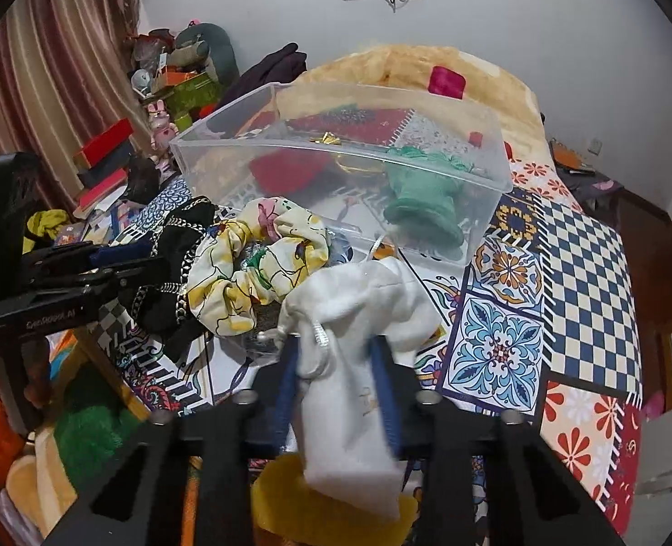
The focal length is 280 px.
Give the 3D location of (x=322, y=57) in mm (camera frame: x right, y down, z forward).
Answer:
(-73, -1201, 1227)

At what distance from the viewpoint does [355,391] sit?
0.098m

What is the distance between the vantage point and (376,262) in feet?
0.411

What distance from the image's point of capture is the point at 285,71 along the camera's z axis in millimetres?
723

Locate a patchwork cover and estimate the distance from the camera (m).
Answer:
[569,257], 0.183 m

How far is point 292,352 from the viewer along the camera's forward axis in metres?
0.103

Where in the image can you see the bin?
(487,175)

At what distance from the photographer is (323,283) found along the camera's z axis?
0.114m

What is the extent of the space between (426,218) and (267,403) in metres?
0.138

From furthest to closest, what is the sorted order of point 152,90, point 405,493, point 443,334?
1. point 152,90
2. point 443,334
3. point 405,493

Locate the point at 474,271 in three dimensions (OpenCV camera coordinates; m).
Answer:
(0.097, -0.002, 0.181)

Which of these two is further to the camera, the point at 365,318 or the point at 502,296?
the point at 502,296

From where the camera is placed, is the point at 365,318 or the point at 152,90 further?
the point at 152,90

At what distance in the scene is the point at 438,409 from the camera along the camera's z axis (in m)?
0.070

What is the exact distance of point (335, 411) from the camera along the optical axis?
8.9 cm

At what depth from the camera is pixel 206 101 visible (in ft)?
4.319

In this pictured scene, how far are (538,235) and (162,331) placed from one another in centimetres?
30.4

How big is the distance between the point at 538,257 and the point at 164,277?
0.276 meters

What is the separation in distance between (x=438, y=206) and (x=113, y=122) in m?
2.006

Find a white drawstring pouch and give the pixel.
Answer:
[359,339]
